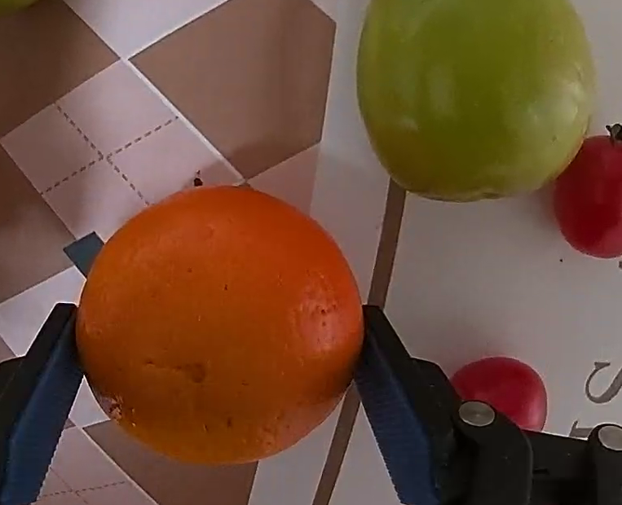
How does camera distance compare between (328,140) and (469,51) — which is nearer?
(469,51)

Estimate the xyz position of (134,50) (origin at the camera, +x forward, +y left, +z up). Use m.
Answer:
(0.130, 0.050, 0.058)

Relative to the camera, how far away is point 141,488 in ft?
0.494

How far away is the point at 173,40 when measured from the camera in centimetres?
12.9

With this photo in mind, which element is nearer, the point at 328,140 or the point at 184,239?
the point at 184,239

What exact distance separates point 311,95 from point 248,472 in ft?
0.374

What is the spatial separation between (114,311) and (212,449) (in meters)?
0.034

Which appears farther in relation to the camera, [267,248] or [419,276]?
[419,276]

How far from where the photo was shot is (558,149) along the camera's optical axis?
9.0cm

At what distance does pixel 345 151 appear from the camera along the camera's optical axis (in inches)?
5.19

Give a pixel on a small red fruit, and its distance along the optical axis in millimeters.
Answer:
(607, 191), 109 millimeters

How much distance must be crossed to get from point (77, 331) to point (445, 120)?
0.084m

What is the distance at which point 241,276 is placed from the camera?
0.091 metres

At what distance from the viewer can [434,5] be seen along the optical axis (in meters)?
0.086

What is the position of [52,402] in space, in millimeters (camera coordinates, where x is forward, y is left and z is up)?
(82, 46, -30)

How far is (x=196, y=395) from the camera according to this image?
0.293 ft

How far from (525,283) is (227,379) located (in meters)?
0.089

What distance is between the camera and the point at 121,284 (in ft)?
0.300
